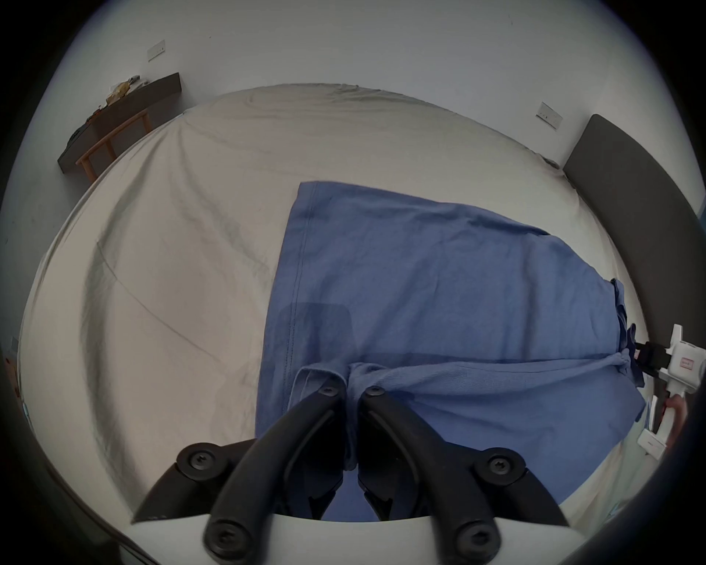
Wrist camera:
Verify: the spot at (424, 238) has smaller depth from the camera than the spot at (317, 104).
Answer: yep
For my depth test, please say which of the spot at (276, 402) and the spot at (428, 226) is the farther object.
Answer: spot at (428, 226)
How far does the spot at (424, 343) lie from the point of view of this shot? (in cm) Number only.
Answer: 15.0
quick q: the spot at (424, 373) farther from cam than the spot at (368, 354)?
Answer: nope
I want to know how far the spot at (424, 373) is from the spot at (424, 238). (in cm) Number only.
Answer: 13.1
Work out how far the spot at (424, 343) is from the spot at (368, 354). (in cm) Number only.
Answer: 4.4
